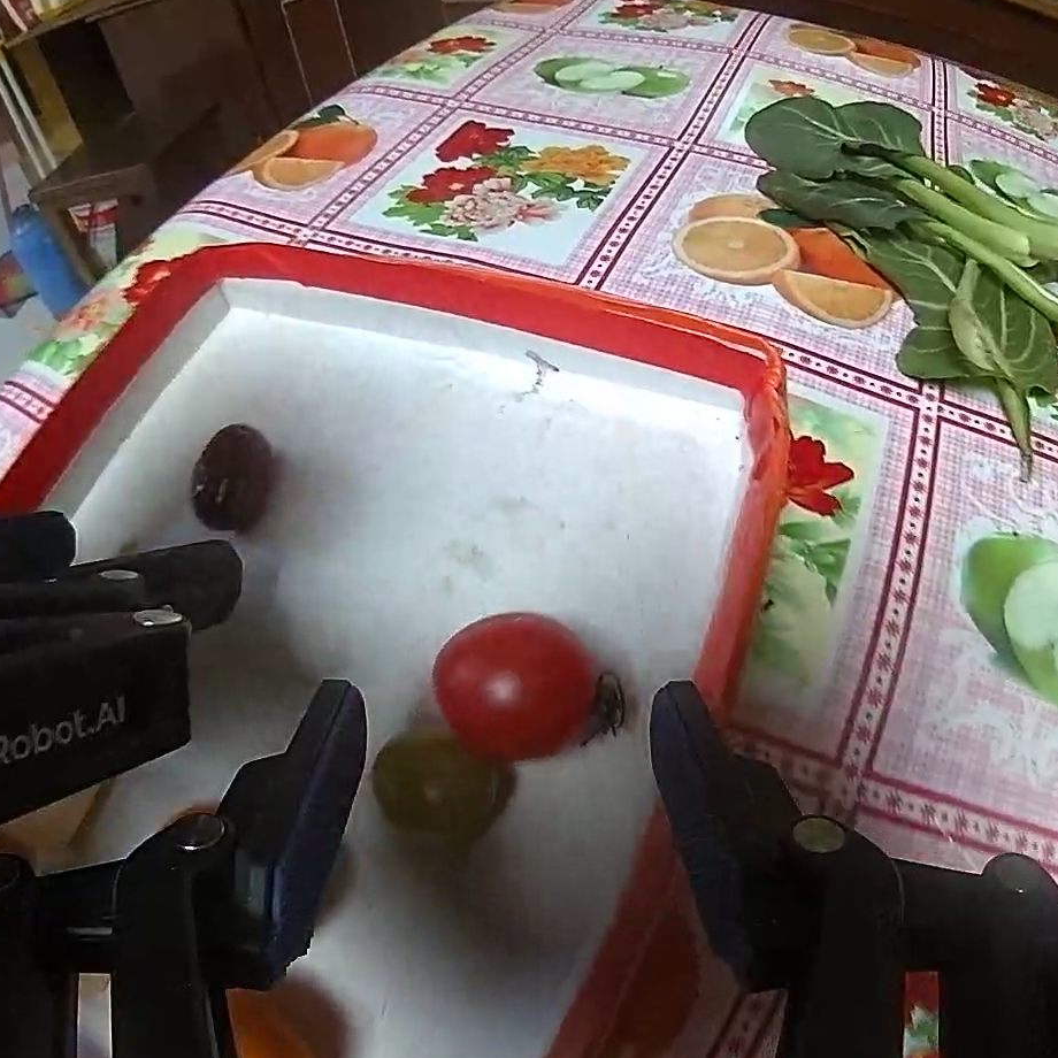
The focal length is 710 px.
Query: Would you say the red tomato at x=520, y=690 is narrower than 70 millimeters? True or false?
Result: True
Query: In the wrist camera image, does the dark red wrinkled date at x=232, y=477 need to be moved right or left to be at the red tomato at x=520, y=690?
Result: Right
Query: Pick the tray at x=482, y=441 as your reference: is the dark red wrinkled date to the left or to the right in the frame?
Result: Left
Query: Would getting the tray at x=482, y=441 to the red tomato at x=520, y=690 involve moving it closer to the camera or farther from the camera?
Result: Closer
Query: Vertically in the frame, which direction is the dark red wrinkled date from the red tomato at x=520, y=690: down or up?
Result: Up
